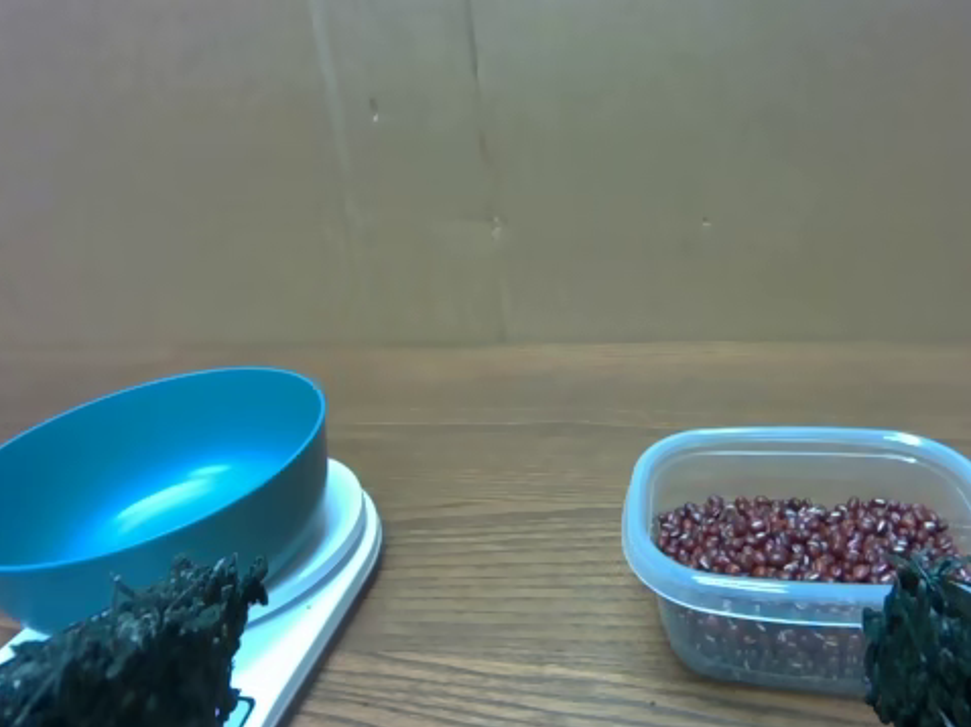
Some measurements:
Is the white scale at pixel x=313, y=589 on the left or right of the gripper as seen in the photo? Left
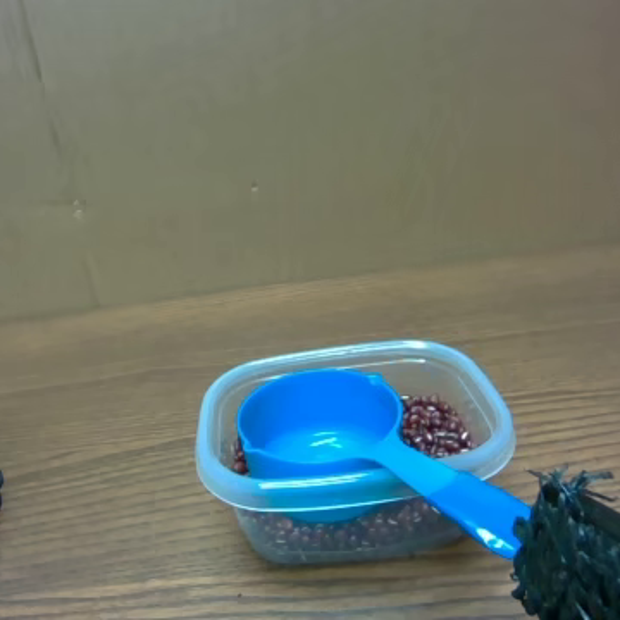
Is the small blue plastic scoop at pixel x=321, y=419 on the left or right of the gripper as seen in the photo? Right
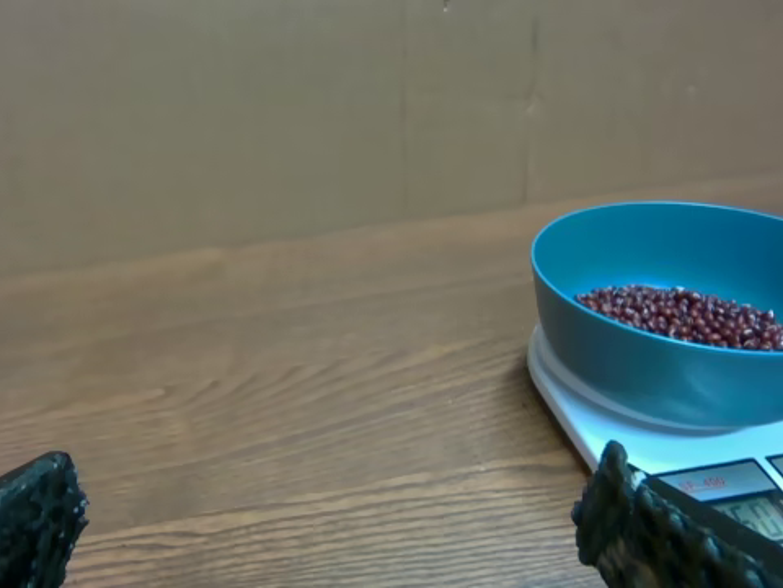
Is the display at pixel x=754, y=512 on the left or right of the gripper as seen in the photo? Right
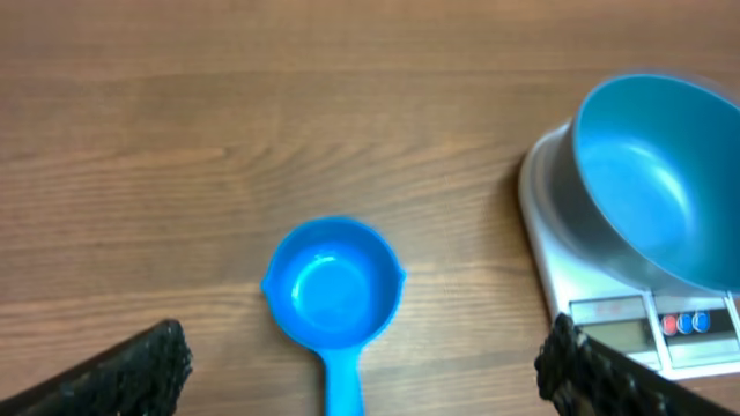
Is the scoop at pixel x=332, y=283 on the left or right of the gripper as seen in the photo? Left
